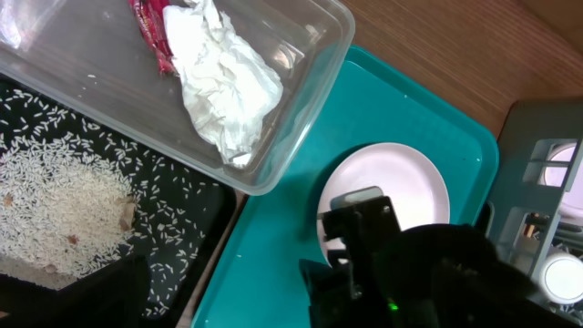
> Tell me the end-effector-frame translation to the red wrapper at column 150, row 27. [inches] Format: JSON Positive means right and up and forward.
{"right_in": -5.2, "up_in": 2.6, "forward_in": 9.1}
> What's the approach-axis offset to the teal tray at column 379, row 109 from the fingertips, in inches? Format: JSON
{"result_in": 12.0}
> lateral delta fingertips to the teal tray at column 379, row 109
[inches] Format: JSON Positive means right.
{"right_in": 4.4}
